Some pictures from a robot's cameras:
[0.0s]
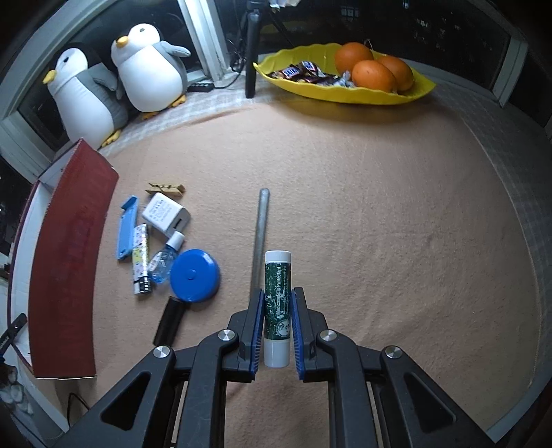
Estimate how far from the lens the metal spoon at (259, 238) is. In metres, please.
0.200 m
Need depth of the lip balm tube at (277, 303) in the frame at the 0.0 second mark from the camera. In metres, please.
0.107 m
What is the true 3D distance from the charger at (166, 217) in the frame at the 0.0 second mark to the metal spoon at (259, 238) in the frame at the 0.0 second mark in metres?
0.099 m
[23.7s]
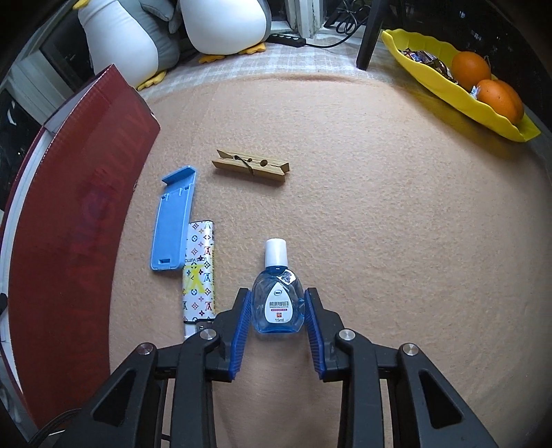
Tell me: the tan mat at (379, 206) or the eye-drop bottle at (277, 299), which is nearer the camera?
the eye-drop bottle
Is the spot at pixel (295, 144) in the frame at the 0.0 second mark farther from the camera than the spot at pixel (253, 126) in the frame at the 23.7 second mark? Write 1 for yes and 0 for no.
1
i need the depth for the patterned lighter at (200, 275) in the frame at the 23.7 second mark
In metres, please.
0.128 m
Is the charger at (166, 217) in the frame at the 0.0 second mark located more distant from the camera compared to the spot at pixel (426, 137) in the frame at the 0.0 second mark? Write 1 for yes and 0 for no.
0
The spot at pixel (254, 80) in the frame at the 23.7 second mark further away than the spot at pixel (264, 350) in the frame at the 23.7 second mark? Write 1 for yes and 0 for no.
1
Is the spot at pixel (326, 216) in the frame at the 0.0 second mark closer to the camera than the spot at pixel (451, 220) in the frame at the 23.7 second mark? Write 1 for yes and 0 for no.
0
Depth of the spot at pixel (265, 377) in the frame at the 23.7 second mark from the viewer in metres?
0.115 m
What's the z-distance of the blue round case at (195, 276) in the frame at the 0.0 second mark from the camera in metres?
0.180 m
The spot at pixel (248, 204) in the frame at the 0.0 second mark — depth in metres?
0.216 m
